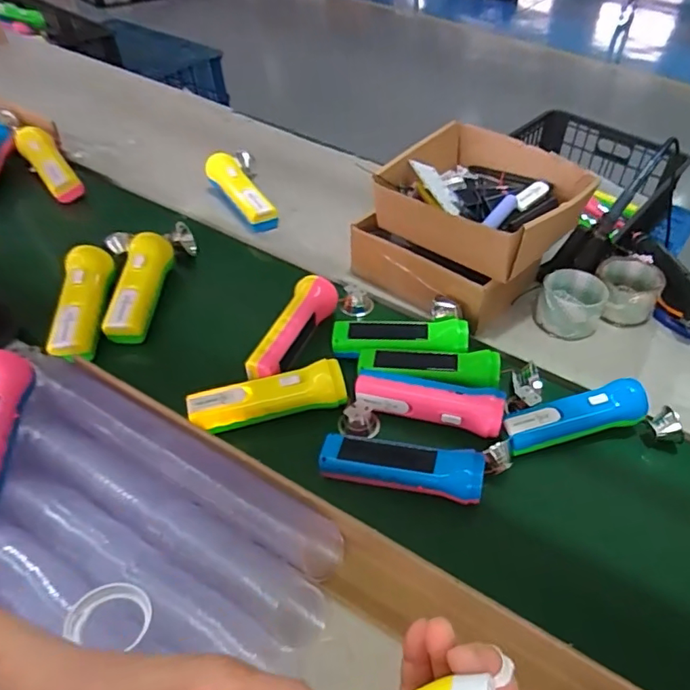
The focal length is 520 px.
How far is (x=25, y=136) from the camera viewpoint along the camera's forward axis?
0.95 metres

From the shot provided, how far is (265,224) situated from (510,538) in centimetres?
57.5

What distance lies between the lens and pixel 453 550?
48.6cm

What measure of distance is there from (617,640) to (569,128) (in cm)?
145.4

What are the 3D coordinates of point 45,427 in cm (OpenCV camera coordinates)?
(-27.5, 8.2, 52.1)

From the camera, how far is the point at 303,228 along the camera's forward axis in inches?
33.11

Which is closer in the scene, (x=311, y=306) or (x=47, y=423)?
(x=47, y=423)

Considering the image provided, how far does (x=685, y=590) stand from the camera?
16.08 inches

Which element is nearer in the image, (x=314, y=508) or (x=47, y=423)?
(x=314, y=508)

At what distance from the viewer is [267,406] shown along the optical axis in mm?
546

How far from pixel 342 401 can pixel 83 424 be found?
0.797ft

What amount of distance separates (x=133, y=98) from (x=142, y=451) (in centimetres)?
100.3

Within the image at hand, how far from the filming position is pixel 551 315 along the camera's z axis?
0.64 m

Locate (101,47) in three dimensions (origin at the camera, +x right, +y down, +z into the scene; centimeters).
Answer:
(-71.5, -87.4, 185.5)

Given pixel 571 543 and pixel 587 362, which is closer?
pixel 571 543

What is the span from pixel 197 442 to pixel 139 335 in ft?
0.72

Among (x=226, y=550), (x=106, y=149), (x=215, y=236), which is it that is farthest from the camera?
(x=106, y=149)

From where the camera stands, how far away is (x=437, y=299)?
2.107 feet

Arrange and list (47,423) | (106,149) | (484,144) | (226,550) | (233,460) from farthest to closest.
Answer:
1. (106,149)
2. (484,144)
3. (47,423)
4. (233,460)
5. (226,550)

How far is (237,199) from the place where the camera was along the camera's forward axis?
2.786 feet

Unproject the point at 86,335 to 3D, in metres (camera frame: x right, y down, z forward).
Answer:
(-0.285, -0.004, 0.638)

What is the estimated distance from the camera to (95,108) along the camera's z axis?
1269 mm

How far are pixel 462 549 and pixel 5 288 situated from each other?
32.50 inches
